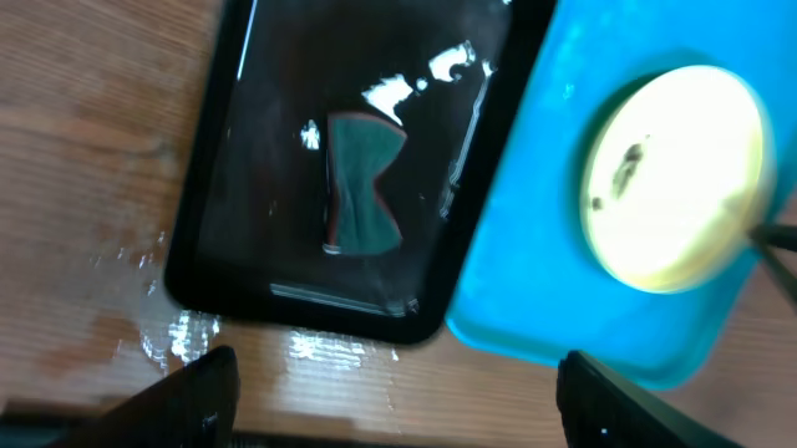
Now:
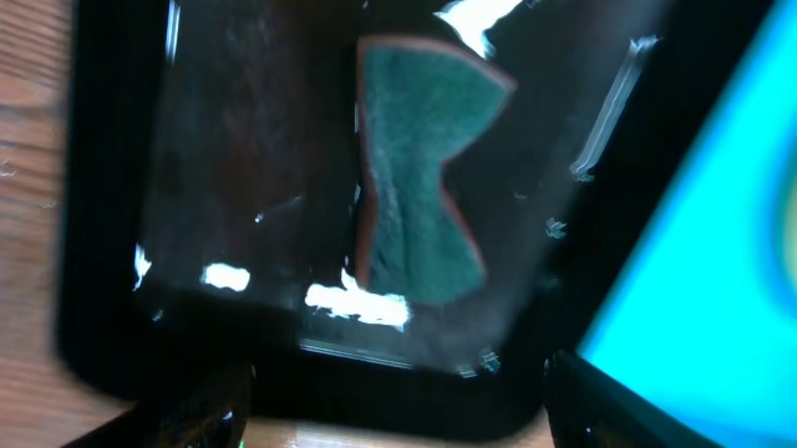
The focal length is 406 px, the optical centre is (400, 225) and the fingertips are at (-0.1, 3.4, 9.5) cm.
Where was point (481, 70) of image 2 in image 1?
[391, 128]
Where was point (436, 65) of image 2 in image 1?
[367, 126]
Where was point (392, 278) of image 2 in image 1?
[350, 240]
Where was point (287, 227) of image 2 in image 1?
[286, 218]
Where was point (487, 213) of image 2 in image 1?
[402, 204]
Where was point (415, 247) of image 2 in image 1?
[361, 222]
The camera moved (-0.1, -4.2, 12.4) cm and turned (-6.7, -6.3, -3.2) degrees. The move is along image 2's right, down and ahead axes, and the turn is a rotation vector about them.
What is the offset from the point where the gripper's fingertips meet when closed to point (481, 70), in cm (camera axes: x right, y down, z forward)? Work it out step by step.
In image 1: (391, 128)
Lens distortion: small
Corrected for the turn = (391, 128) rotated by (6.7, 6.3, 3.2) degrees = (443, 76)
Parallax in x = 443 - 481 = -38 px
Pixels from centre = 443 - 400 = 43 px
Depth = (focal length * move right - pixels from centre * move ahead) / parallax = (406 * (-0.1) - 43 * 12.4) / (-38) = (-40.6 - 533.2) / (-38) = -573.8 / (-38) = 15.1 cm
Right of the camera = (x - centre x) * depth / focal length = (481 - 400) * 15.1 / 406 = 3.0 cm
Down from the camera = (y - centre y) * depth / focal length = (70 - 225) * 15.1 / 406 = -5.8 cm
Offset = (right, down, depth) - fingertips = (3.0, -5.8, 15.1) - (-0.1, 3.4, 9.5) = (3.1, -9.2, 5.6) cm
Between the fingers? no
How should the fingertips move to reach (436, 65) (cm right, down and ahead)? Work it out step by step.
In image 1: (367, 126)
Lens distortion: small
Corrected for the turn = (367, 126) rotated by (6.7, 6.3, 3.2) degrees = (418, 74)
Parallax in x = 418 - 436 = -18 px
Pixels from centre = 418 - 400 = 18 px
Depth = (focal length * move right - pixels from centre * move ahead) / parallax = (406 * (-0.1) - 18 * 12.4) / (-18) = (-40.6 - 223.2) / (-18) = -263.8 / (-18) = 14.7 cm
Right of the camera = (x - centre x) * depth / focal length = (436 - 400) * 14.7 / 406 = 1.3 cm
Down from the camera = (y - centre y) * depth / focal length = (65 - 225) * 14.7 / 406 = -5.8 cm
Offset = (right, down, depth) - fingertips = (1.3, -5.8, 14.7) - (-0.1, 3.4, 9.5) = (1.4, -9.2, 5.2) cm
Between the fingers? no
